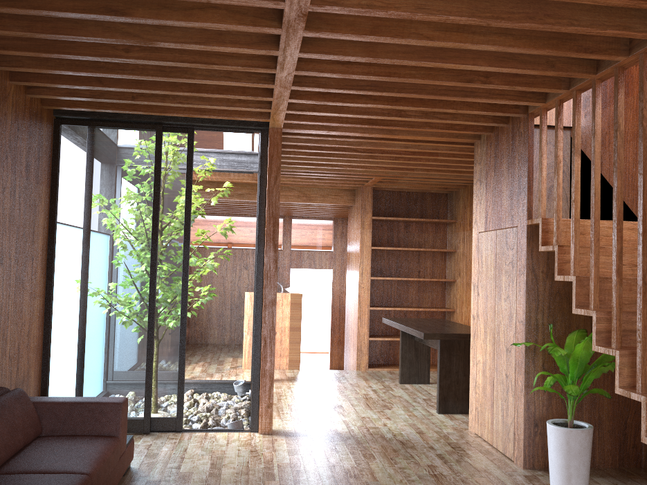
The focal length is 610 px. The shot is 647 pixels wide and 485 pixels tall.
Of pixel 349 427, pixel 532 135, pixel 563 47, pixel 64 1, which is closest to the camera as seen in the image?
pixel 64 1

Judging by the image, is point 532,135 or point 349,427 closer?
point 532,135

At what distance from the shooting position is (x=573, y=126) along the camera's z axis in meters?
3.48

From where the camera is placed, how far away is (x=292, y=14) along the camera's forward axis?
2.57 m

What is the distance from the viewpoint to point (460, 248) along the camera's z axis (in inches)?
302

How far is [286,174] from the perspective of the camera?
275 inches

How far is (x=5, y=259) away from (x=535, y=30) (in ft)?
10.5

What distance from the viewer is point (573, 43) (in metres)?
2.90

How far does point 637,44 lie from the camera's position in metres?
2.86

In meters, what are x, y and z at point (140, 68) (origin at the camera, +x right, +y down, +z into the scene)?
(-1.03, -0.98, 3.49)

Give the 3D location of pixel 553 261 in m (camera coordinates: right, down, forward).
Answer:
(1.50, 0.12, 3.97)

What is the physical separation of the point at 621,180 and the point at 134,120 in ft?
10.8

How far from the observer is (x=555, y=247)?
3575mm

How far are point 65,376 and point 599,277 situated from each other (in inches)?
143

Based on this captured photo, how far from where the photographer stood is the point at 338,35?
2784mm

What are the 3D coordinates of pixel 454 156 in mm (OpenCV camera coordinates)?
(1204, -796, 5634)

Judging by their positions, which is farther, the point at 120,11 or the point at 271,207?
the point at 271,207

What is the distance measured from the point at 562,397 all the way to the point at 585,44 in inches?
77.2

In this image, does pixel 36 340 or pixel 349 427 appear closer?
pixel 36 340

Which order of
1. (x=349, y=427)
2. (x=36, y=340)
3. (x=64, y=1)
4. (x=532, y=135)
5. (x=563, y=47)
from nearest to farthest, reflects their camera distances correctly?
(x=64, y=1) → (x=563, y=47) → (x=532, y=135) → (x=36, y=340) → (x=349, y=427)

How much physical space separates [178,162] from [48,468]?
249 centimetres

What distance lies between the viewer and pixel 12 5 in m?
2.61

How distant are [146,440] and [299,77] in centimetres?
270
